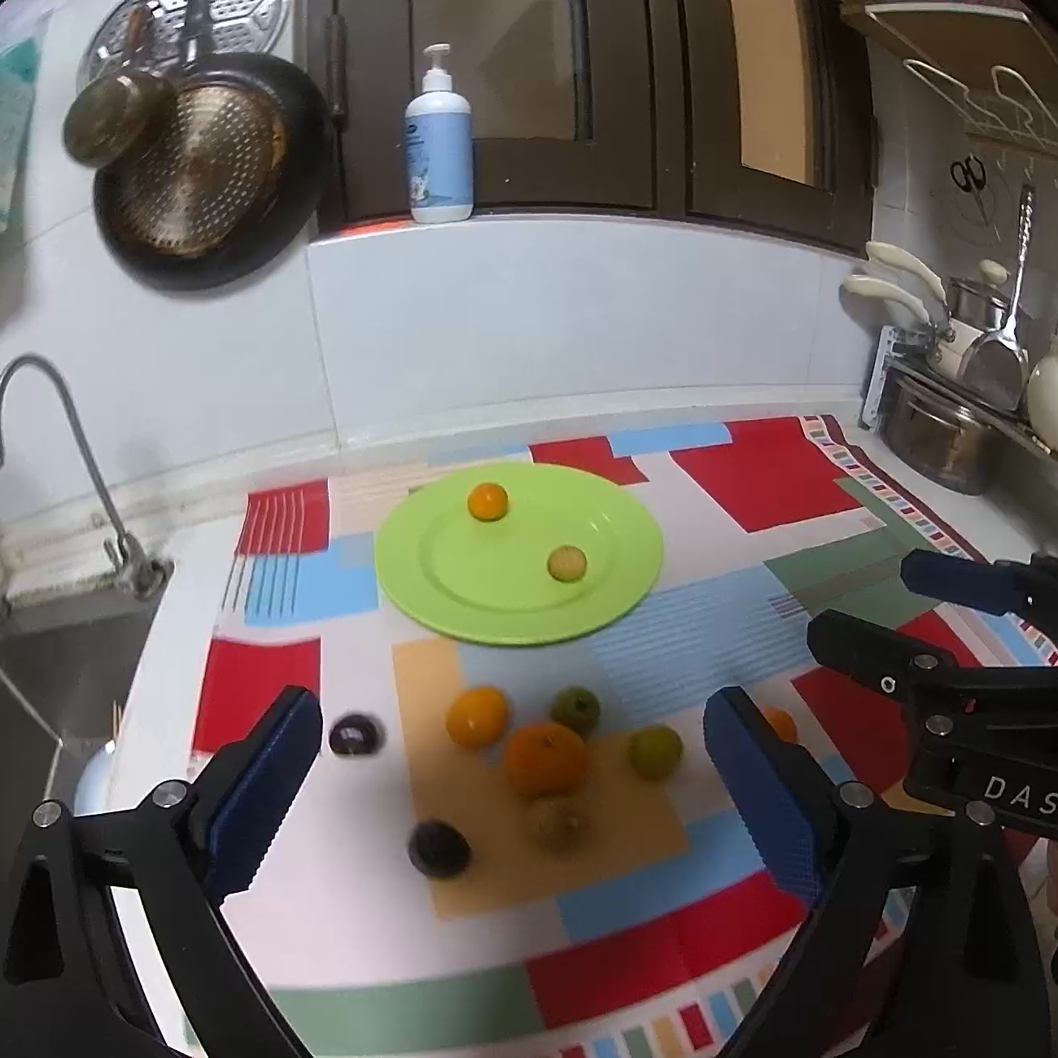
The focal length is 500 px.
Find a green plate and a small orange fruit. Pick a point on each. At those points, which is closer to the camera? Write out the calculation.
Green plate: at (437, 603), depth ≈ 32.9 cm
Small orange fruit: at (487, 501), depth ≈ 40.7 cm
Comparison: 32.9 < 40.7
Answer: green plate
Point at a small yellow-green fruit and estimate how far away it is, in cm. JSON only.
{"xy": [567, 564], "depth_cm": 34.6}
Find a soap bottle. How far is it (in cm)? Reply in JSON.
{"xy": [439, 139], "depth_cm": 31.7}
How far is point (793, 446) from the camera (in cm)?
52.7
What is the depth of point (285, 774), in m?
0.09
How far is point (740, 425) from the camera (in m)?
0.54
